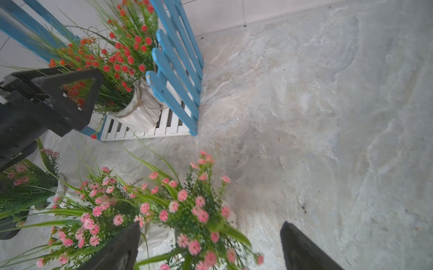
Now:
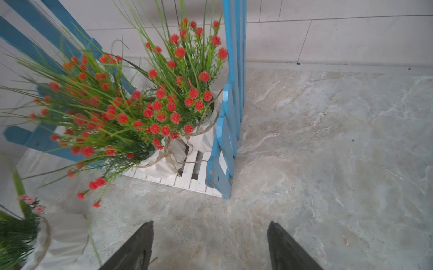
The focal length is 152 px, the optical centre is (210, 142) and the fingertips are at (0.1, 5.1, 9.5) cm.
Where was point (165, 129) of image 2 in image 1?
[124, 67]
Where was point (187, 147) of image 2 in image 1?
[161, 106]
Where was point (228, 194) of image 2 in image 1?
[194, 130]
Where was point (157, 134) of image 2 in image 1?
[120, 73]
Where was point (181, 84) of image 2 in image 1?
[130, 37]
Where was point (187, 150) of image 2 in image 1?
[161, 108]
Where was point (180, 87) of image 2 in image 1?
[131, 40]
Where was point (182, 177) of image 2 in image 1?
[159, 127]
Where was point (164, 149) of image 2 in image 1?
[136, 98]
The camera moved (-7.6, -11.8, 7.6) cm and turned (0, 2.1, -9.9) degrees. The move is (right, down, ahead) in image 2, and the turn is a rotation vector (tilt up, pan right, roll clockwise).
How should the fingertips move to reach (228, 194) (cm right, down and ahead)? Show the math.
Same point in image 1: (194, 130)
Lens distortion: small
With the camera's turn undone = (194, 130) rotated by (0, -2.1, 9.9) degrees = (191, 127)
Disparity in y = 127 - 194 = -67 px
Pixels from centre = 127 - 142 = -15 px
Depth = (focal length × move down - pixels from centre × move ahead) / disparity = (152 × (-11.8) - (-15) × 7.6) / (-67) = (-1793.6 - (-114)) / (-67) = -1679.6 / (-67) = 25.1 cm
Right of the camera ≈ 3.0 cm
Down from the camera ≈ 8.0 cm
Offset = (right, down, depth) - fingertips = (3.0, 8.0, 25.1) - (0.1, 5.1, 9.5) = (2.9, 2.9, 15.6) cm
Between the fingers? no
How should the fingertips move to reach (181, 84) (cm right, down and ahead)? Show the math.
Same point in image 1: (130, 37)
Lens distortion: small, but non-square pixels can throw off triangulation
Depth ≈ 16.7 cm
Right of the camera ≈ -3.2 cm
Down from the camera ≈ -6.0 cm
Offset = (right, down, depth) - fingertips = (-3.2, -6.0, 16.7) - (0.1, 5.1, 9.5) = (-3.3, -11.1, 7.2) cm
Between the fingers? no
